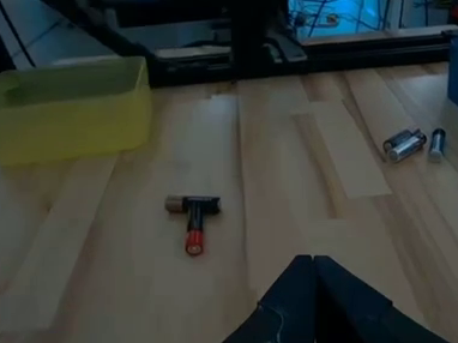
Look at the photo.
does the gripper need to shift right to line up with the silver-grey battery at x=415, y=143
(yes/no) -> Yes.
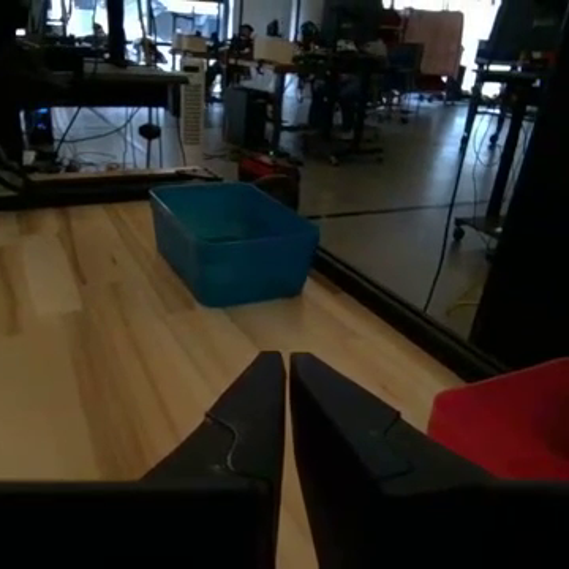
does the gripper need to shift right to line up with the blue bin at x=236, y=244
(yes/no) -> No.
